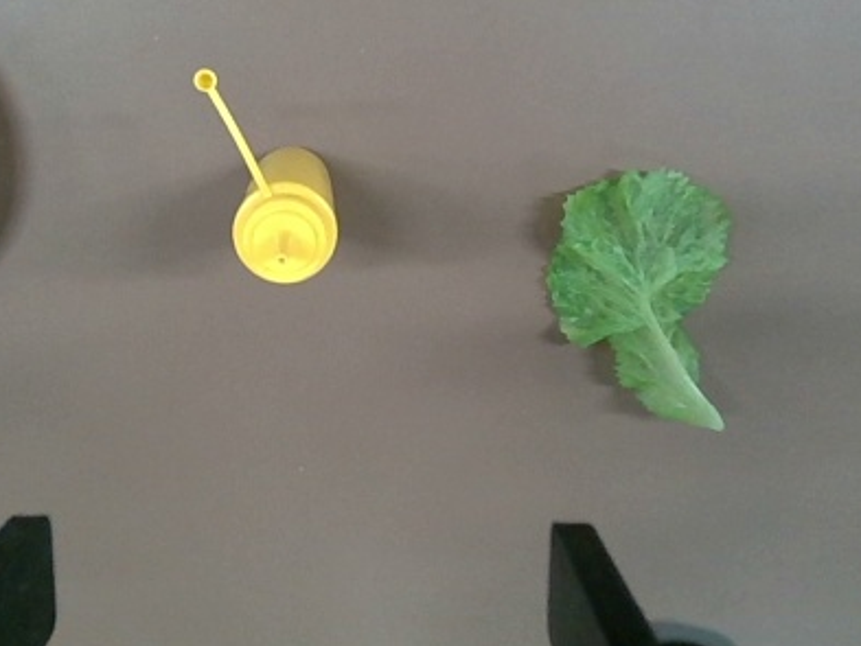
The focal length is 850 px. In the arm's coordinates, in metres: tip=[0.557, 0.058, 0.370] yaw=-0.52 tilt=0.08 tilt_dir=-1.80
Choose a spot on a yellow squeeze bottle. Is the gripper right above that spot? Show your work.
Yellow squeeze bottle: pixel (283, 228)
Going straight down, the gripper lands at: (324, 270)
Error right in the image ≈ -0.017 m
Error up in the image ≈ 0.021 m
Image right, in the arm's axes = (cos(yaw), sin(yaw)) = (cos(-0.52), sin(-0.52)) = (0.868, -0.497)
Image up, in the arm's axes = (-sin(yaw), cos(yaw)) = (0.497, 0.868)
Move = error right * image right + error up * image up = -0.017 * (0.868, -0.497) + 0.021 * (0.497, 0.868) = (-0.004, 0.027) m
New position = tip + move = (0.557, 0.058) + (-0.004, 0.027) = (0.553, 0.085) m
Length of the move = sqrt((-0.004)^2 + 0.027^2) = 0.027 m
Lined up (within 0.02 m)? 0.027 >= 0.02, so no
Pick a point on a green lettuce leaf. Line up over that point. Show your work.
Green lettuce leaf: pixel (645, 241)
Going straight down, the gripper lands at: (324, 270)
Error right in the image ≈ 0.195 m
Error up in the image ≈ -0.016 m (as if seen from straight overhead; perspective puts the point's pixel above the landing spot)
Image right, in the arm's axes = (cos(yaw), sin(yaw)) = (cos(-0.52), sin(-0.52)) = (0.868, -0.497)
Image up, in the arm's axes = (-sin(yaw), cos(yaw)) = (0.497, 0.868)
Move = error right * image right + error up * image up = 0.195 * (0.868, -0.497) + (-0.016) * (0.497, 0.868) = (0.161, -0.111) m
New position = tip + move = (0.557, 0.058) + (0.161, -0.111) = (0.718, -0.053) m
Length of the move = sqrt(0.161^2 + (-0.111)^2) = 0.196 m
Already lined up (within 0.02 m)? 0.196 >= 0.02, so no
